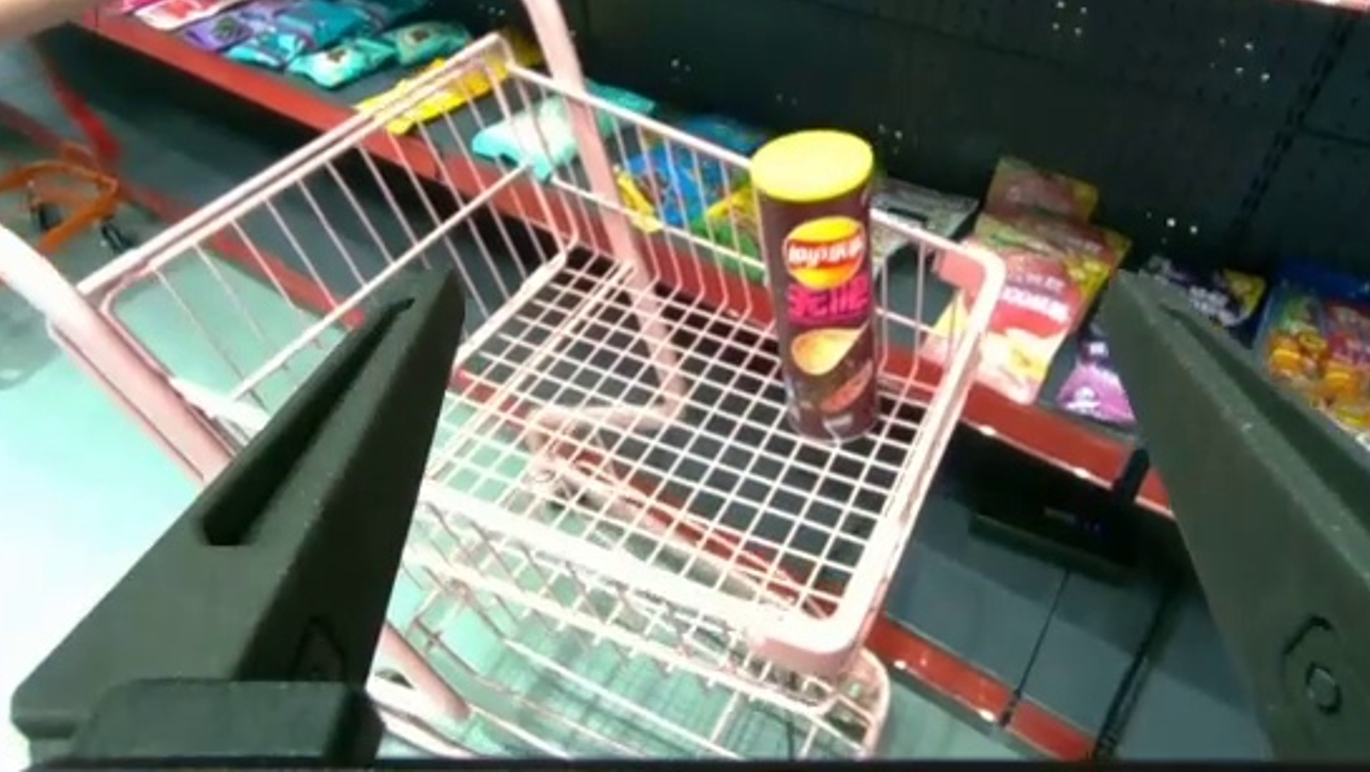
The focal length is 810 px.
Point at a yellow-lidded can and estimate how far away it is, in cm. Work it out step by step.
Location: (813, 164)
Edges: (771, 285), (874, 282)
Apparent span = sqrt((874 - 771)^2 + (285 - 282)^2) = 103 px
True span ≈ 6.2 cm
Depth = focal length * true span / apparent span = 810 * 6.2 / 103 = 48.8 cm
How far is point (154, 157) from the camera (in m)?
1.903
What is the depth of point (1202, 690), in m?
0.940
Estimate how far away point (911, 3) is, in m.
0.851
